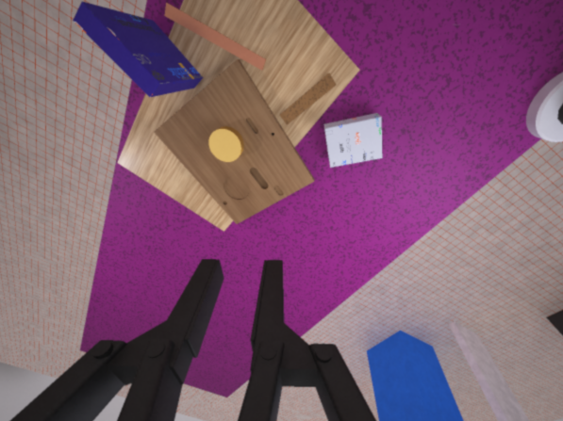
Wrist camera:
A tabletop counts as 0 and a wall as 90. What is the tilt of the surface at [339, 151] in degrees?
0
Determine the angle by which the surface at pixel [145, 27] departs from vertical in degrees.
0
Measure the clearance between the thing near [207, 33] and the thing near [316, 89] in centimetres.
5.7
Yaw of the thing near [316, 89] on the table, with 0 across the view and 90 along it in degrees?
39
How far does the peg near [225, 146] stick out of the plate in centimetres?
1.7
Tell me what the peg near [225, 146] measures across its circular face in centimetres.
4.9
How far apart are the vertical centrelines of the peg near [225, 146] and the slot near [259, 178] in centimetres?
7.3
